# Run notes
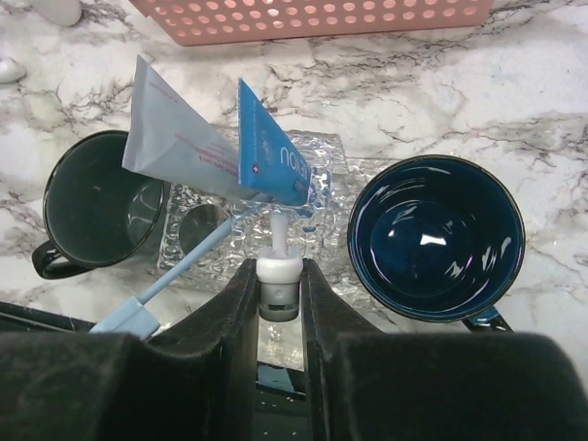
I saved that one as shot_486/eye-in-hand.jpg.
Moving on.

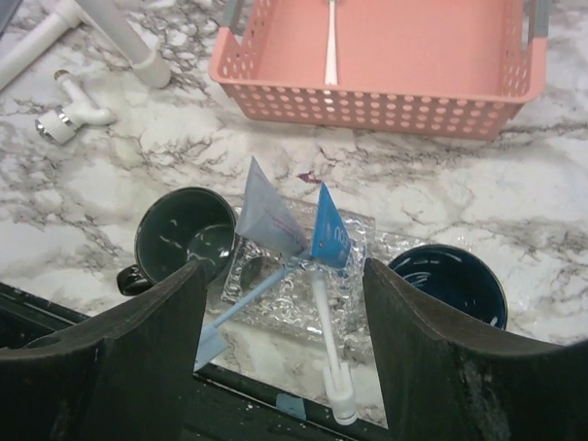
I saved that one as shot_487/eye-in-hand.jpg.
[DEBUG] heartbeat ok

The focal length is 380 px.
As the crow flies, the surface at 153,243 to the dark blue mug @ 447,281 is 25.9 cm.
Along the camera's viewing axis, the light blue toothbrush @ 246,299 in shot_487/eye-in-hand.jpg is 29.0 cm out.
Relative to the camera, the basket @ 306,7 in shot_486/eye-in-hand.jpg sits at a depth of 29.1 cm.
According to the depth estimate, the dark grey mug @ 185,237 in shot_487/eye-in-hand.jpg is 38.4 cm from the camera.
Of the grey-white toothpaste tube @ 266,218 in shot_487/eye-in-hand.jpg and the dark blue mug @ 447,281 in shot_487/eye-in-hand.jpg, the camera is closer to the grey-white toothpaste tube.
